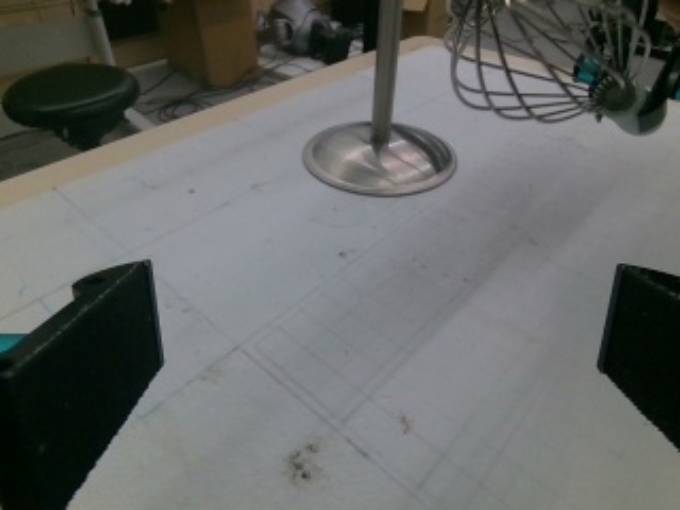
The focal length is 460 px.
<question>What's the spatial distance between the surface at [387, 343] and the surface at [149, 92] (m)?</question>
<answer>2.364 m</answer>
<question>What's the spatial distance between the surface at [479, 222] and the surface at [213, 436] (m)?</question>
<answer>0.256 m</answer>
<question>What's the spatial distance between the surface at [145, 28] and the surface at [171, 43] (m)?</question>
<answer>0.275 m</answer>
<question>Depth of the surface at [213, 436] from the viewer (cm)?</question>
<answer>23.1 cm</answer>
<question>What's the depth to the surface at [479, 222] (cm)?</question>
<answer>37.4 cm</answer>
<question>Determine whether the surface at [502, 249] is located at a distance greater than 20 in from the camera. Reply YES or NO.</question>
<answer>NO</answer>
